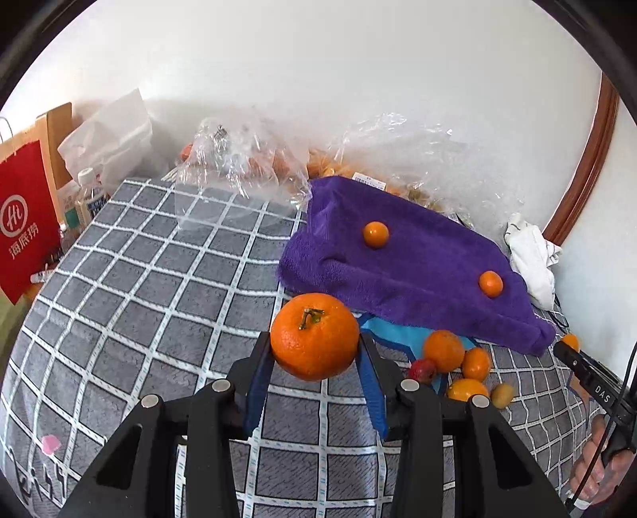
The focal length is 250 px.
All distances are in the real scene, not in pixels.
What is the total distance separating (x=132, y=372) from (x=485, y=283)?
16.19 inches

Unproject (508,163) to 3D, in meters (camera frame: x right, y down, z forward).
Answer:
(0.465, -0.271, 0.403)

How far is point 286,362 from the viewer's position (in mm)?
98

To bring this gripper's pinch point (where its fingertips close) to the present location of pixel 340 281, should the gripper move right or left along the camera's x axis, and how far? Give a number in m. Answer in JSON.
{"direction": "right", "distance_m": 0.021}

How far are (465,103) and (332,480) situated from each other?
60.9 centimetres

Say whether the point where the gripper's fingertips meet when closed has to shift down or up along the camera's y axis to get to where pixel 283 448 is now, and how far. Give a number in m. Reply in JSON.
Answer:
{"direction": "down", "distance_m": 0.071}

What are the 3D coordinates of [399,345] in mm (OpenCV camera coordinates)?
(77, 62, 207)

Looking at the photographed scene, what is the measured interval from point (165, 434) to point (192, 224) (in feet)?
0.759

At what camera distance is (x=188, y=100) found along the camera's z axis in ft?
1.194

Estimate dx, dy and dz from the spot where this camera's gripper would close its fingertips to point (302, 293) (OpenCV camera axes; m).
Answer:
(-0.010, -0.020, 0.081)

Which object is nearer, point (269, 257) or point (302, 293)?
point (302, 293)

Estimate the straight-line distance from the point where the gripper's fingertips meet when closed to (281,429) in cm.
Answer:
6.5

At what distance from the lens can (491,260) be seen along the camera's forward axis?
0.361m

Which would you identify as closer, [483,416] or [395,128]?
[483,416]

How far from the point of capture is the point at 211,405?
0.210ft

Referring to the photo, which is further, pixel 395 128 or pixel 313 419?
pixel 395 128

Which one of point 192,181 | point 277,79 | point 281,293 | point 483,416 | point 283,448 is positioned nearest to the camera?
point 483,416

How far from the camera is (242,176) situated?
288 millimetres

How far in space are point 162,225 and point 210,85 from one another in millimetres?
351

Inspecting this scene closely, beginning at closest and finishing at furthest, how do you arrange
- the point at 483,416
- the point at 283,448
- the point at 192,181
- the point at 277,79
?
the point at 483,416 < the point at 283,448 < the point at 192,181 < the point at 277,79

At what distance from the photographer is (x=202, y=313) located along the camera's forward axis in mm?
176

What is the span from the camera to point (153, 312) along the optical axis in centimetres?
16.3

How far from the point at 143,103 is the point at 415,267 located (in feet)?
1.732

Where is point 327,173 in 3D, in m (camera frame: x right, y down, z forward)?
(0.021, -0.175, 0.390)

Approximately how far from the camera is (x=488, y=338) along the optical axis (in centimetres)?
23.2

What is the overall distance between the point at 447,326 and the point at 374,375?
0.181 m

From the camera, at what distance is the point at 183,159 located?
1.104 feet
